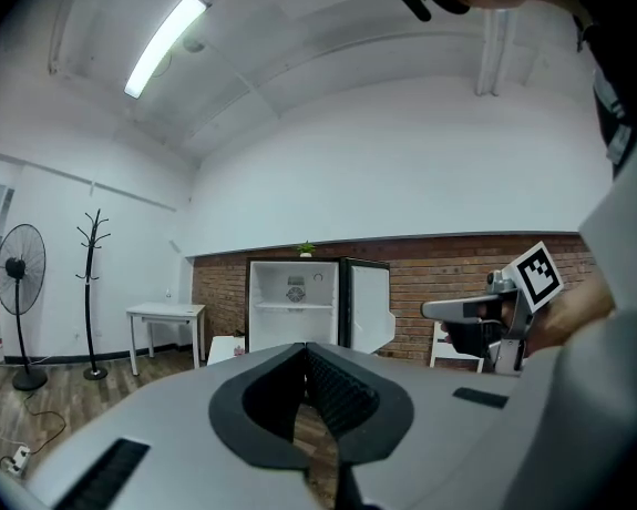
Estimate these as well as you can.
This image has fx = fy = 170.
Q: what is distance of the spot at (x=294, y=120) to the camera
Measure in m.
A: Roughly 1.58 metres.
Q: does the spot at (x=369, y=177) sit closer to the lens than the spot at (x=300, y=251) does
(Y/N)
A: N.
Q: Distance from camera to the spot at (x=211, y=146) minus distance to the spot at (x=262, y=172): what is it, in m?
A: By about 0.46 metres.
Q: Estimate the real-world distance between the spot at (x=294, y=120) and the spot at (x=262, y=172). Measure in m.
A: It comes to 0.71 metres.
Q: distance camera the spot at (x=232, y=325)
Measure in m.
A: It's 1.66 metres away.
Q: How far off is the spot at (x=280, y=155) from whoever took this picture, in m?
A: That's 1.56 metres.
